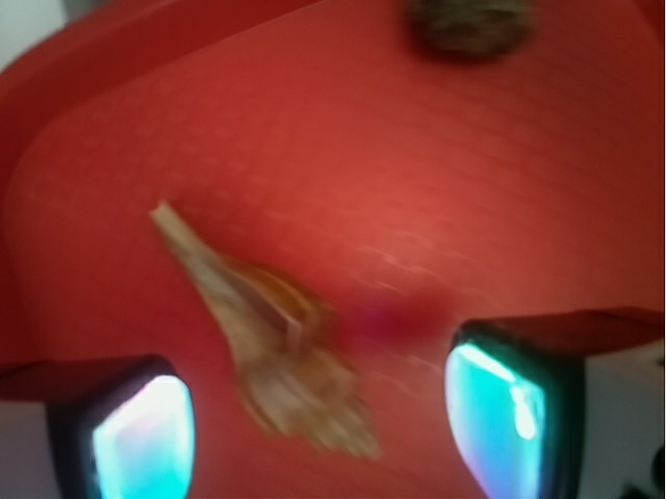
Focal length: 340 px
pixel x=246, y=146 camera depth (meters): 0.102
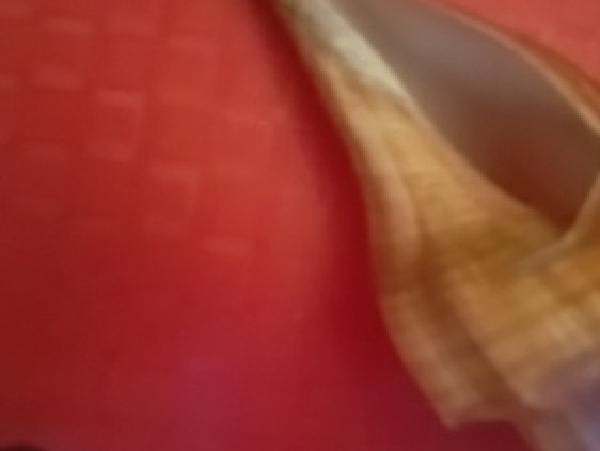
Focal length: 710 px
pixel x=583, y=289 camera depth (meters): 0.059
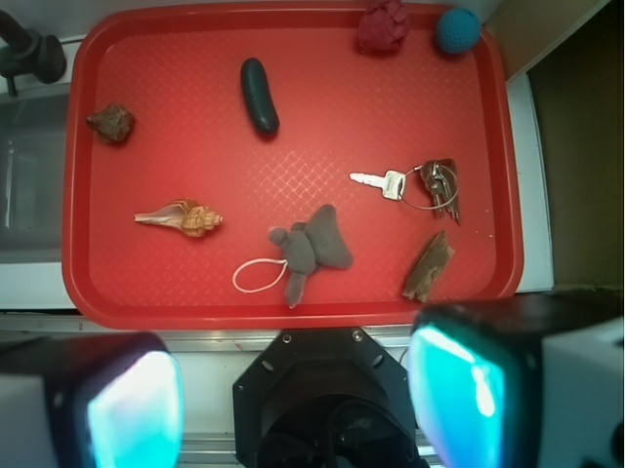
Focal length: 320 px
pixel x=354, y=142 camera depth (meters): 0.288
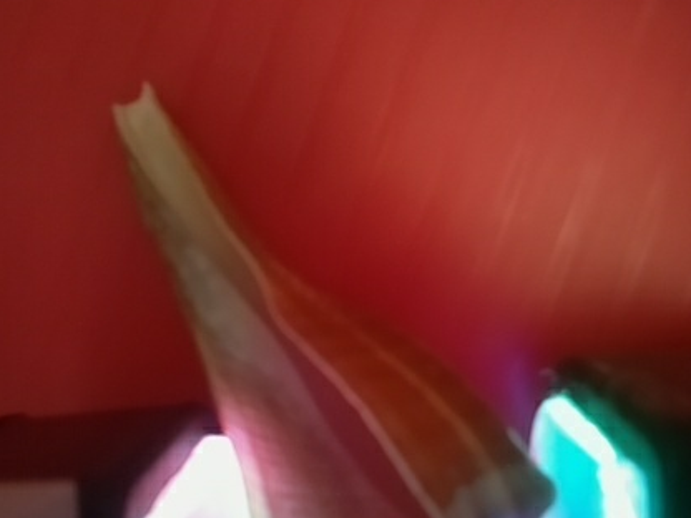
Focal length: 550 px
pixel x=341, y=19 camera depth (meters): 0.075
